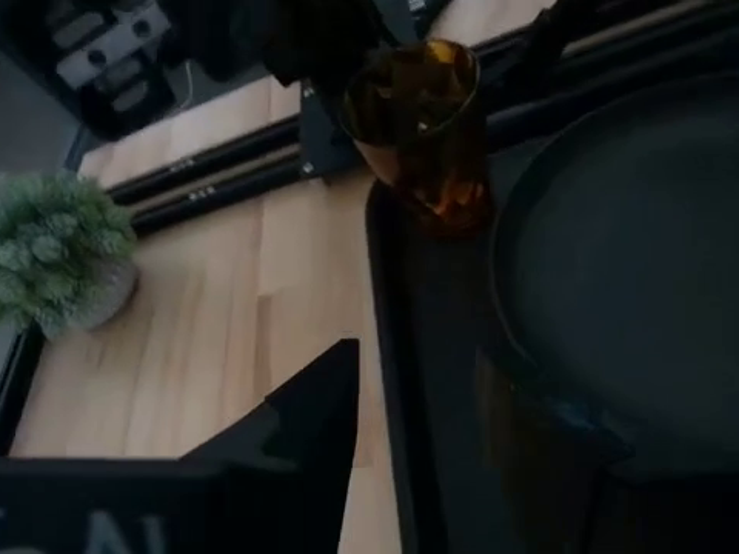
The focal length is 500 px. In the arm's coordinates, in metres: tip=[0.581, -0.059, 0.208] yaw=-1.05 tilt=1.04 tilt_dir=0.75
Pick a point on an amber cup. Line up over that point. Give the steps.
Amber cup: pixel (413, 79)
Going straight down, the gripper lands at: (541, 531)
Gap right in the picture ≈ -0.020 m
Gap up in the picture ≈ 0.252 m
Picture right, in the arm's axes = (cos(yaw), sin(yaw)) = (cos(-1.05), sin(-1.05)) = (0.498, -0.867)
Picture up, in the arm's axes = (-sin(yaw), cos(yaw)) = (0.867, 0.498)
Move = gap right × picture right + gap up × picture up = -0.020 × (0.498, -0.867) + 0.252 × (0.867, 0.498) = (0.209, 0.143) m
Goal = tip + move = (0.581, -0.059) + (0.209, 0.143) = (0.790, 0.084) m
Distance to move = √(0.209² + 0.143²) = 0.253 m
Already lined up (within 0.02 m)? 0.253 ≥ 0.02, so no
